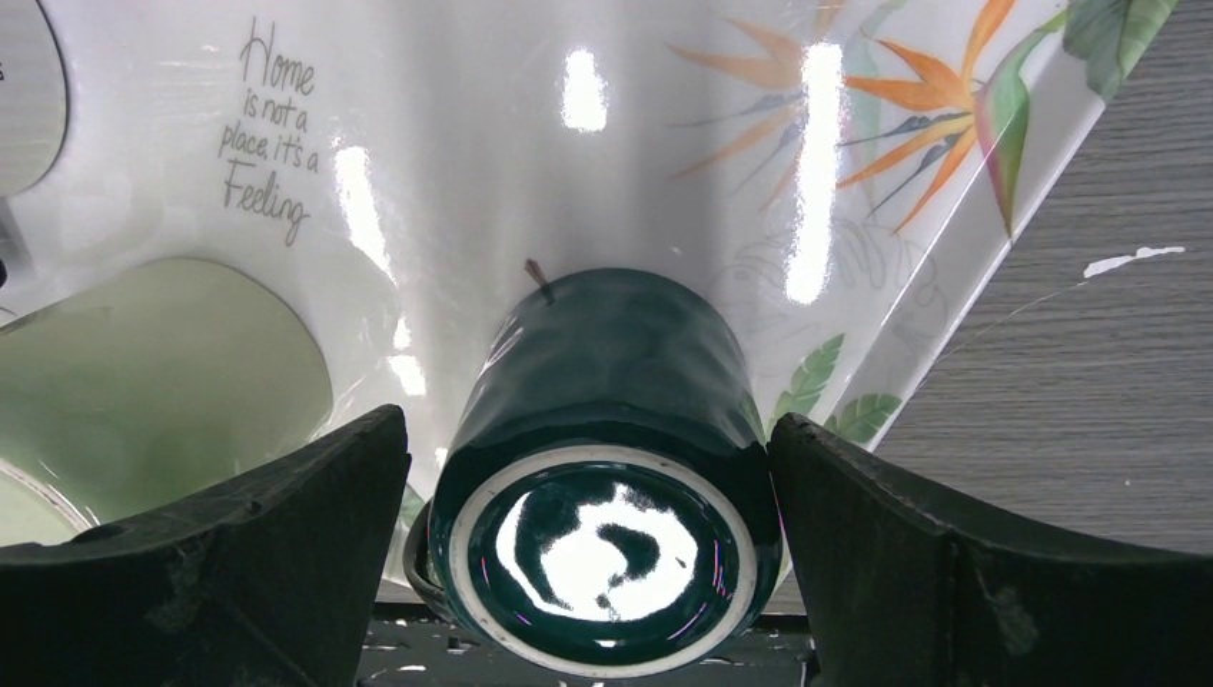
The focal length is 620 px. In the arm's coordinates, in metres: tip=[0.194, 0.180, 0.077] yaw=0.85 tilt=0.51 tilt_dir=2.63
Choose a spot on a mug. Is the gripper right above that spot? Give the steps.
Mug: at (604, 544)
Going straight down, the gripper lands at: (586, 426)
Offset right in the picture ≈ 0.007 m
Offset up in the picture ≈ -0.016 m
Picture right, in the arm's axes = (cos(yaw), sin(yaw)) = (cos(0.85), sin(0.85)) = (0.660, 0.751)
Picture up, in the arm's axes = (-sin(yaw), cos(yaw)) = (-0.751, 0.660)
Move = offset right × picture right + offset up × picture up = 0.007 × (0.660, 0.751) + (-0.016) × (-0.751, 0.660) = (0.017, -0.005) m
Goal = tip + move = (0.194, 0.180) + (0.017, -0.005) = (0.211, 0.175) m
Length of the move = √(0.017² + (-0.005)²) = 0.018 m
Lined up (within 0.02 m)? 0.018 < 0.02, so yes
